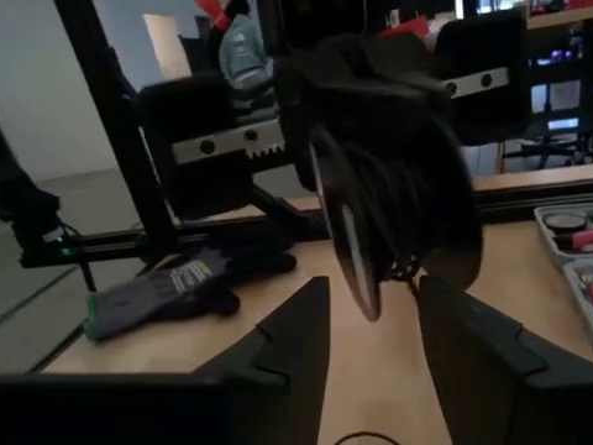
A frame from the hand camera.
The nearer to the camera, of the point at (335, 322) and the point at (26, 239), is the point at (335, 322).
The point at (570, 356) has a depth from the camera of 6 centimetres.
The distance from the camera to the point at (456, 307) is 8 centimetres.
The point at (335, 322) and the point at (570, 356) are 34 centimetres apart.
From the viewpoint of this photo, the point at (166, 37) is 488 centimetres away.
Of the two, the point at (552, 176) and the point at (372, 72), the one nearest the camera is the point at (372, 72).
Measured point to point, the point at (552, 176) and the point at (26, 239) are 85 centimetres apart.
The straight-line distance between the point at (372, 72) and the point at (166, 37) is 540 centimetres.
